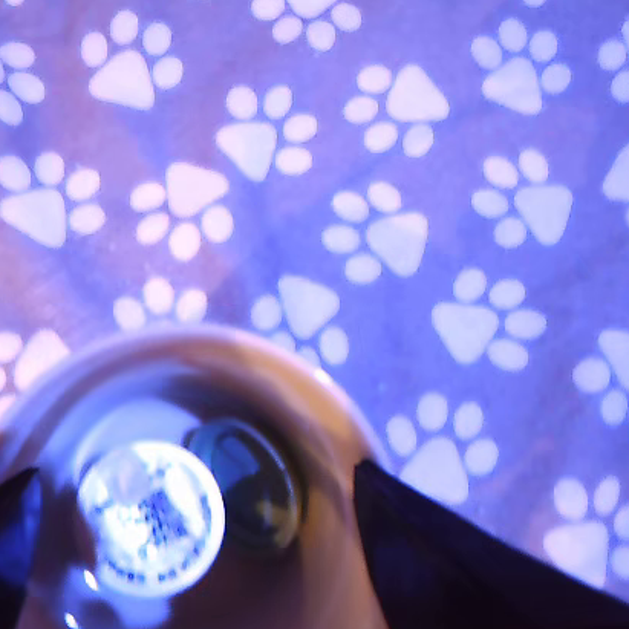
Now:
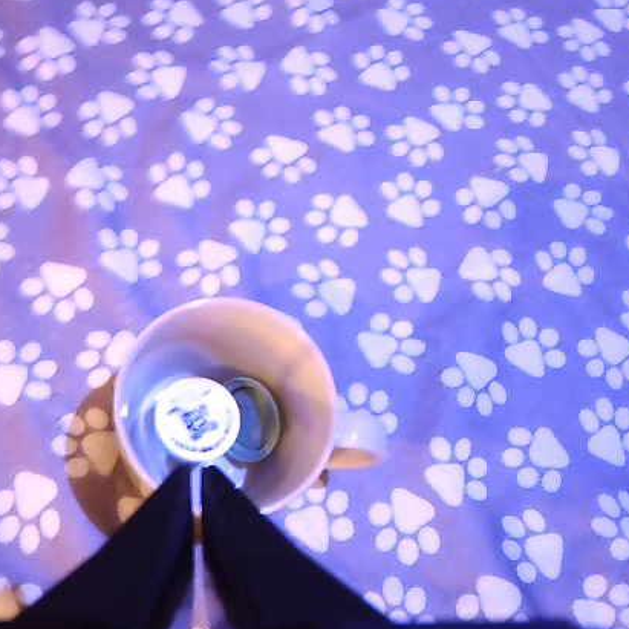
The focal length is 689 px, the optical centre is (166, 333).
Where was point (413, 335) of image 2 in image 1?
[527, 305]
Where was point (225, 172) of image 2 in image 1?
[208, 39]
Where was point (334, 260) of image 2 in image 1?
[393, 183]
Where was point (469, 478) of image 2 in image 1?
[615, 542]
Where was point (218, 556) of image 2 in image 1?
on the gripper
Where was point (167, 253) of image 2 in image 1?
[113, 190]
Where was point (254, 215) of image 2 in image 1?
[258, 113]
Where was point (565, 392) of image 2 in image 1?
out of view
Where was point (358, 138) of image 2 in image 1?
out of view
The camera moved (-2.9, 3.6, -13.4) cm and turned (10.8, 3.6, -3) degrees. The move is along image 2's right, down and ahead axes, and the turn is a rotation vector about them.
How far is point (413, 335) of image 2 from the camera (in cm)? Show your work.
Match in image 1: (527, 305)
Lens distortion: small
Corrected for the turn = (527, 305) rotated by (-10.8, -3.6, 3) degrees = (475, 452)
Disparity in y = 452 - 335 = 117 px
Pixels from centre = 452 - 333 = 119 px
Depth = (focal length * move down - pixels from centre * move ahead) / disparity = (689 * 3.6 - 119 * (-13.4)) / 117 = (2480.4 - (-1594.6)) / 117 = 4075 / 117 = 34.8 cm
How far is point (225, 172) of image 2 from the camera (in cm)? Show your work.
Match in image 1: (208, 39)
Lens distortion: small
Corrected for the turn = (208, 39) rotated by (-10.8, -3.6, 3) degrees = (174, 184)
Disparity in x = 174 - 225 = -51 px
Pixels from centre = 174 - 166 = 8 px
Depth = (focal length * move right - pixels from centre * move ahead) / disparity = (689 * (-2.9) - 8 * (-13.4)) / (-51) = (-1998.1 - (-107.2)) / (-51) = -1890.9 / (-51) = 37.1 cm
